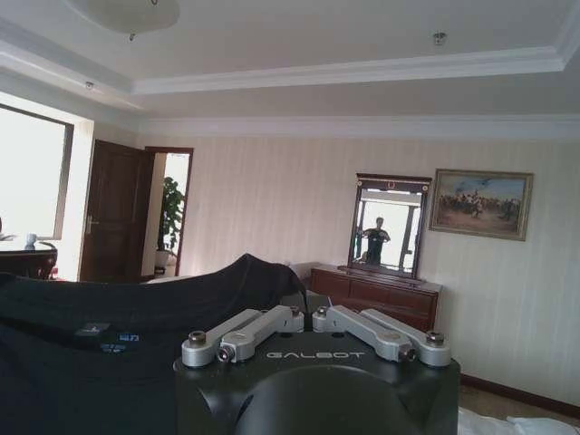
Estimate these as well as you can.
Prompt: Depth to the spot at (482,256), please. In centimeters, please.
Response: 323.4

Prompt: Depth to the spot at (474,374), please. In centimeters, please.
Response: 322.8

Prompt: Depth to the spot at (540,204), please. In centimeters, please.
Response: 304.7

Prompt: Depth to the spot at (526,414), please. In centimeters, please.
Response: 282.6

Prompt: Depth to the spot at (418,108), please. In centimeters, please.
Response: 327.4

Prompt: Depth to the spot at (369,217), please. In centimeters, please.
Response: 366.2

